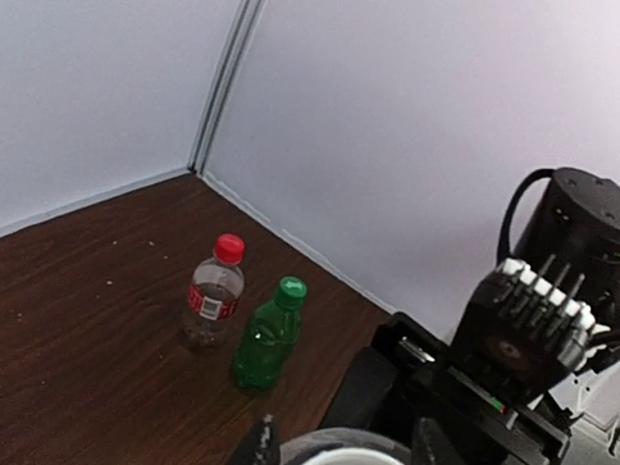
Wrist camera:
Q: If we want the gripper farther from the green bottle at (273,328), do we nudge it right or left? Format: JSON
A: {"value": "right"}
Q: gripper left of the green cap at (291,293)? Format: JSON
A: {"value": false}
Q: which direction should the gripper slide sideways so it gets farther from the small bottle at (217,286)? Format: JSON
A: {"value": "right"}
